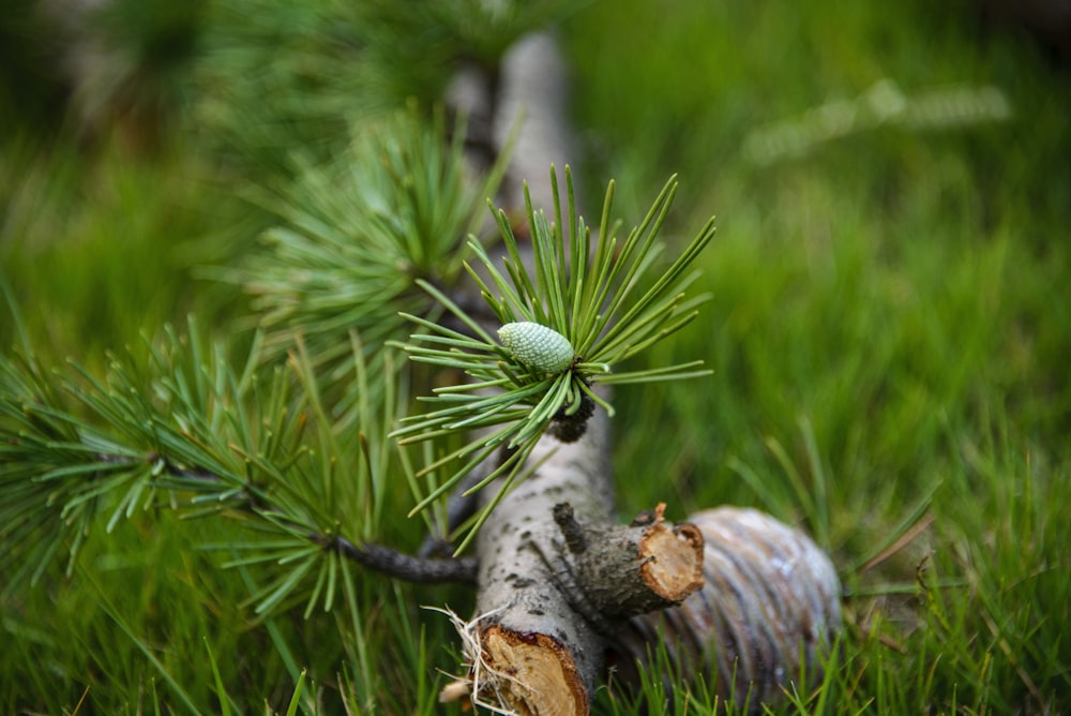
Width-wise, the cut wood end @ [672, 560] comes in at 1.5 cm.
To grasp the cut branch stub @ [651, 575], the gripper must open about 1.7 cm.
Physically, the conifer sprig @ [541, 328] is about 7.9 cm in length.
